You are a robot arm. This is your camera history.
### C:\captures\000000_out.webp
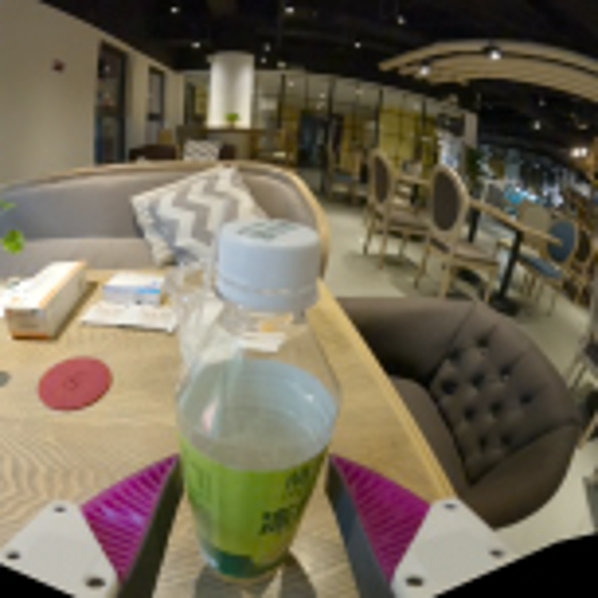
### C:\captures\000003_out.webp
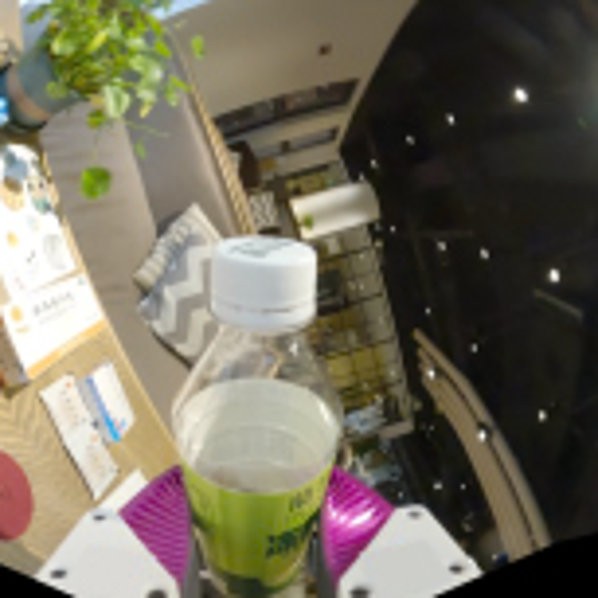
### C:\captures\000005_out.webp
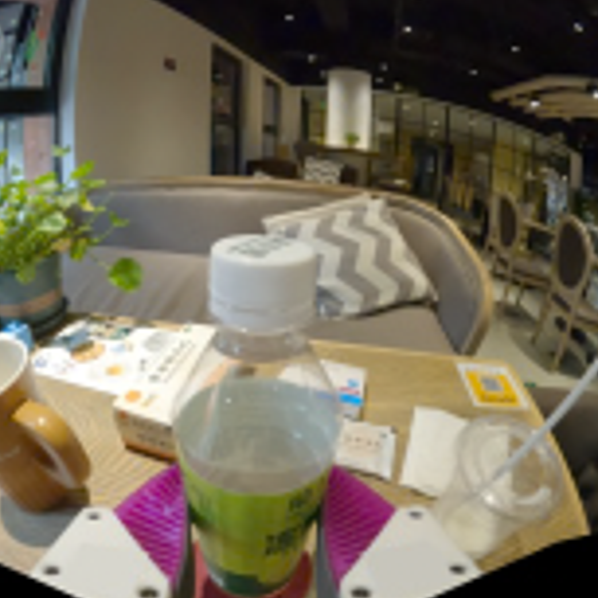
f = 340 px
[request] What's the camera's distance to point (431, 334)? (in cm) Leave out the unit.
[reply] 98.5
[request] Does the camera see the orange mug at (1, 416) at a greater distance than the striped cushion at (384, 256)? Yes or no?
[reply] no
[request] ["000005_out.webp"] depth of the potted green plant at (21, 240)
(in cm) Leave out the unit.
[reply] 34.5
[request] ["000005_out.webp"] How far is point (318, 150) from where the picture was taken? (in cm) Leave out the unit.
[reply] 402.5
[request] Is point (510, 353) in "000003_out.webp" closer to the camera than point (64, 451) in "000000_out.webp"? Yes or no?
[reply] no
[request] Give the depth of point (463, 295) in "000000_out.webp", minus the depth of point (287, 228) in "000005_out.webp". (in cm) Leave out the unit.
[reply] 143.3
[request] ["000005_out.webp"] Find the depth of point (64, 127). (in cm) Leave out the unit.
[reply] 133.9
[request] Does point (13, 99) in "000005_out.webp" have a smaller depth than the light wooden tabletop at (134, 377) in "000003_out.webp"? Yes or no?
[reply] no
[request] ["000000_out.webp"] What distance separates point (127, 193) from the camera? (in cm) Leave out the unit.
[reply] 131.7
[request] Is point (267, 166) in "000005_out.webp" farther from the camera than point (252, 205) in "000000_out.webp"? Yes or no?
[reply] yes
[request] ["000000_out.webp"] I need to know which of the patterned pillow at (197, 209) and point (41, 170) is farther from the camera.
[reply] point (41, 170)
